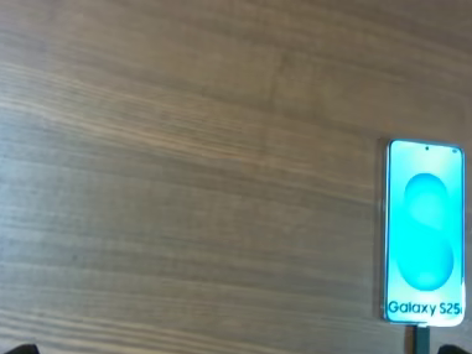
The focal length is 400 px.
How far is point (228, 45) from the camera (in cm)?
30.5
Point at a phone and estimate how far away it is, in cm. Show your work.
Location: (424, 165)
Opposite edges: (422, 141), (424, 324)
Size in pixels = √((424 − 422)² + (324 − 141)²) = 183 px
True size ≈ 14.8 cm
Depth = focal length × true size / size in pixels = 400 × 14.8 / 183 = 32.3 cm
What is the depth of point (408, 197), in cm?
32.1
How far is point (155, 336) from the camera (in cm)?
27.4
